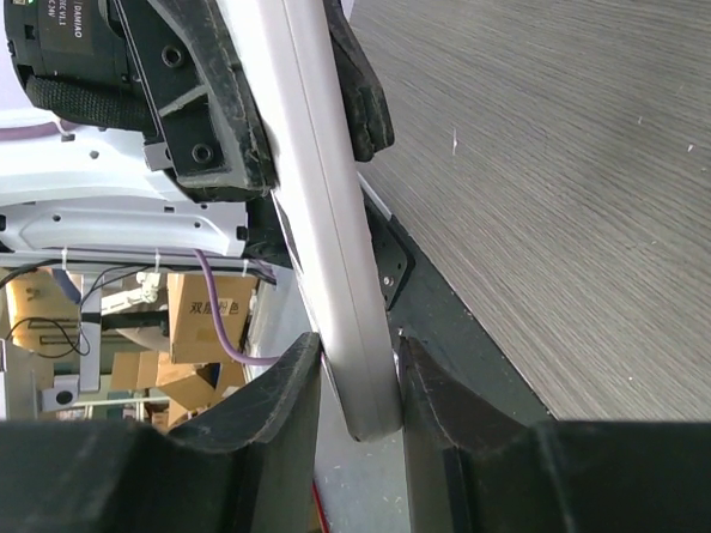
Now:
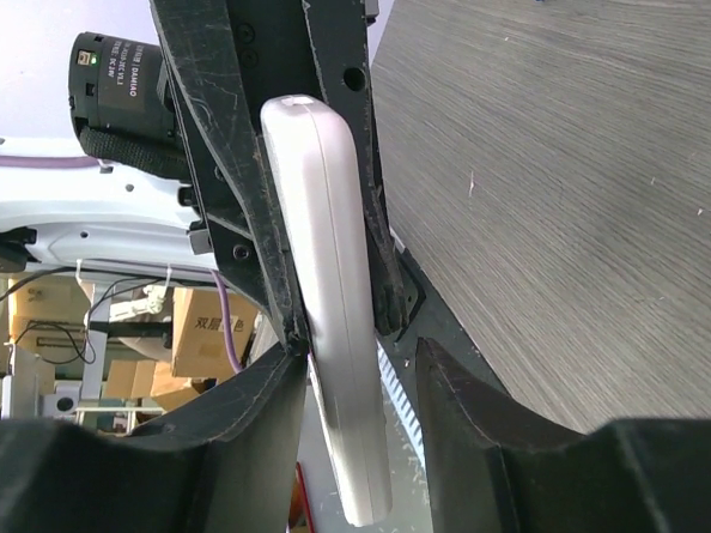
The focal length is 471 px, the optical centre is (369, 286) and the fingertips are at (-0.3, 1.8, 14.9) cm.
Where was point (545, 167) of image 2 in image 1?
[527, 116]
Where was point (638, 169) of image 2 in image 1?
[624, 109]
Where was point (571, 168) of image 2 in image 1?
[554, 115]
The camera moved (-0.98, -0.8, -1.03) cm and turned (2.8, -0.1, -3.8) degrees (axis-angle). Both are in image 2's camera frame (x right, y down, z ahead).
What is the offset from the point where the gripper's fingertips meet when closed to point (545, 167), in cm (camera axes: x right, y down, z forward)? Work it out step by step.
In image 1: (527, 116)
Lens distortion: small
Corrected for the turn = (527, 116) rotated by (-2.8, 0.1, 3.8) degrees = (535, 152)
Shift in y = 152 - 167 = -15 px
Pixels from centre = 152 - 286 = -134 px
Depth = (focal length * move down - pixels from centre * move ahead) / shift = (471 * (-0.8) - (-134) * (-1.03)) / (-15) = (-376.8 - 138.02) / (-15) = -514.82 / (-15) = 34.3 cm
Right of the camera = (x - centre x) * depth / focal length = (545 - 369) * 34.3 / 471 = 12.8 cm
Down from the camera = (y - centre y) * depth / focal length = (167 - 286) * 34.3 / 471 = -8.7 cm
From the fingertips = (right, down, depth) - fingertips = (12.8, -8.7, 34.3) - (-0.3, 1.8, 14.9) = (13.1, -10.5, 19.4) cm
If I closed now, would that point be between the fingertips? no
